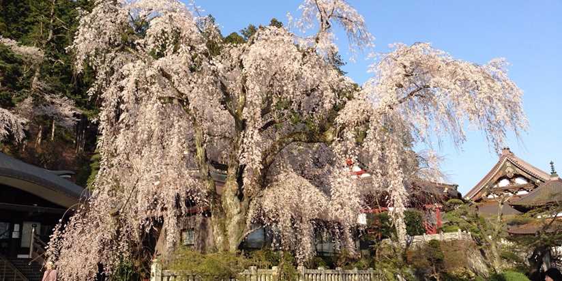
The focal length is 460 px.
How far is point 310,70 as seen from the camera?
13445 mm

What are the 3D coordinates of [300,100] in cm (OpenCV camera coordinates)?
(61, -126, 1443)

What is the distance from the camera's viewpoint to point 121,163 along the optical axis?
1372 centimetres

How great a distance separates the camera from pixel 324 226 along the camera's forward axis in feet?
58.6

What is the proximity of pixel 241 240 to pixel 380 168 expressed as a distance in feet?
14.7

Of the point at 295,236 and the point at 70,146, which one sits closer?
the point at 295,236

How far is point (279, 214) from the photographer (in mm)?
12742

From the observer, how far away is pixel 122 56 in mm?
14398

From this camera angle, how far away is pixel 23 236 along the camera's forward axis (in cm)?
2050

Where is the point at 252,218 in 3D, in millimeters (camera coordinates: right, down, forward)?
(-822, 2267, 13289)

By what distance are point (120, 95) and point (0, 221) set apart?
1023 cm

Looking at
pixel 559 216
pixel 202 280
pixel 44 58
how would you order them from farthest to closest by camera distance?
pixel 44 58 → pixel 559 216 → pixel 202 280

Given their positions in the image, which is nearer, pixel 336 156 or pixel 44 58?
pixel 336 156

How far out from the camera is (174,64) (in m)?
13.4

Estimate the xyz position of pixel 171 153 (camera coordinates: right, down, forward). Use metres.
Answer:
(-3.02, 0.37, 12.63)

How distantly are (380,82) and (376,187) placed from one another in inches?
116

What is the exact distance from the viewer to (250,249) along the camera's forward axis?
1788 cm

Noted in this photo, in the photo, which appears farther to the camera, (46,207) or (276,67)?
(46,207)

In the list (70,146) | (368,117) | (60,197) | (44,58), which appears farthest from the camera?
(70,146)

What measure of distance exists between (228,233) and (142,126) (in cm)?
387

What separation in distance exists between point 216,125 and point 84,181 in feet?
84.0

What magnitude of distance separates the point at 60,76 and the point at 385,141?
3231 centimetres

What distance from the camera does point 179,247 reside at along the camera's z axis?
39.5 feet
